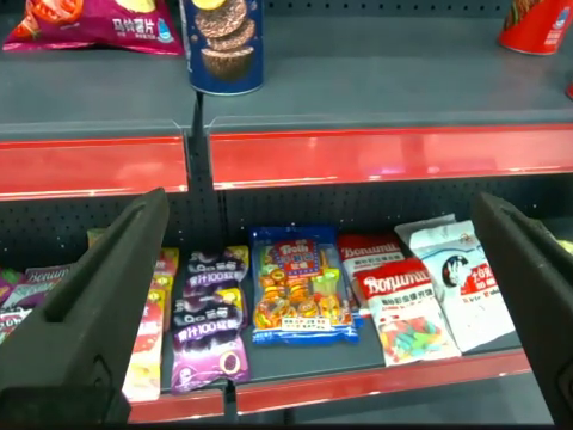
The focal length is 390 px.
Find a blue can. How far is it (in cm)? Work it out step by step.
Position in the image: (220, 22)
Endpoints: (185, 47), (262, 47)
Apparent size = 262 − 185 = 77 px
Physical size ≈ 6.1 cm
Depth = focal length × physical size / apparent size = 390 × 6.1 / 77 = 30.9 cm
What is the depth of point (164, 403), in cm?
54.2
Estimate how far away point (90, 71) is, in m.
0.352
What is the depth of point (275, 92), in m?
0.326
